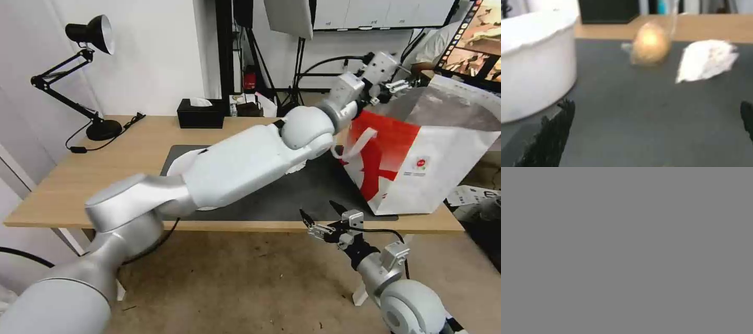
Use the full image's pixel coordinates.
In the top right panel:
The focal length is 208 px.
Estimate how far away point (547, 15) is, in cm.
45.6
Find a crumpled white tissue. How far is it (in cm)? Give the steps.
Pixel: (707, 58)
Edge pixels: (679, 63), (738, 55)
Span in the image = √((738 − 679)² + (63 − 55)²) = 60 px
Actual span ≈ 11.3 cm
Depth = focal length × actual span ÷ span in the image = 208 × 11.3 ÷ 60 = 39.2 cm
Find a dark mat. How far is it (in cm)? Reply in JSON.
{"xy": [652, 124], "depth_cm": 29.7}
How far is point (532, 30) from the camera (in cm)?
46.1
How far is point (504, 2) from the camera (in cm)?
85.5
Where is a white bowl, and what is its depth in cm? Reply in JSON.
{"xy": [512, 65], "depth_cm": 29.1}
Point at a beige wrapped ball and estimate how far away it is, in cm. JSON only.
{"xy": [650, 42], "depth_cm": 42.5}
